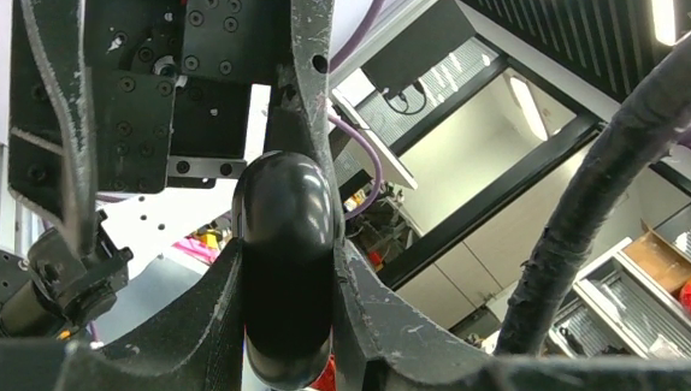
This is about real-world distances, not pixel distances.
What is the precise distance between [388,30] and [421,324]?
76.6 centimetres

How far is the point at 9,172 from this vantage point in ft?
0.585

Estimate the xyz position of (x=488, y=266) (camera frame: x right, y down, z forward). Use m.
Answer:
(1.171, 0.590, 4.496)

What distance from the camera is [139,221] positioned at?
0.478 metres

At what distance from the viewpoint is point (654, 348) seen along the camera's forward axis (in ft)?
10.259

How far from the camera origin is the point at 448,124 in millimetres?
5223

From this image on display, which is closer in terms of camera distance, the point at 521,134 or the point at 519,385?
the point at 519,385

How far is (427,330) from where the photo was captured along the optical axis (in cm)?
8.5

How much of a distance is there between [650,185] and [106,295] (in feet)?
14.449

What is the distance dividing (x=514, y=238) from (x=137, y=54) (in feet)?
14.775

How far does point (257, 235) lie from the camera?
5.03 inches

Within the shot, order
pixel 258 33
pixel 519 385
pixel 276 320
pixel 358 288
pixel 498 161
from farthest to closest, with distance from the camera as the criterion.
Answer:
pixel 498 161 > pixel 258 33 > pixel 276 320 > pixel 358 288 > pixel 519 385

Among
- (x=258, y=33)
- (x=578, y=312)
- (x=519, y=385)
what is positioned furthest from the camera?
(x=578, y=312)

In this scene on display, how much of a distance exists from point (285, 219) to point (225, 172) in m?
0.118

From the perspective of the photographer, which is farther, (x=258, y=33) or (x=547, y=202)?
(x=547, y=202)

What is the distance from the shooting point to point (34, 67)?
0.565ft

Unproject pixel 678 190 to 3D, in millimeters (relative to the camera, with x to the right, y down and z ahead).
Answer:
(2350, -37, 3939)

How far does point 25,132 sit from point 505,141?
199.87 inches

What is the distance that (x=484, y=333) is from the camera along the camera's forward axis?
4.504m

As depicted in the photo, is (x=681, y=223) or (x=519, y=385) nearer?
(x=519, y=385)

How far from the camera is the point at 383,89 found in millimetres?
1002

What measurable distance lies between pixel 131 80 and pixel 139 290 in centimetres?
60.9

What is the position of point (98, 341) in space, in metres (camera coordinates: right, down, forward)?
(-0.292, 0.172, 0.589)
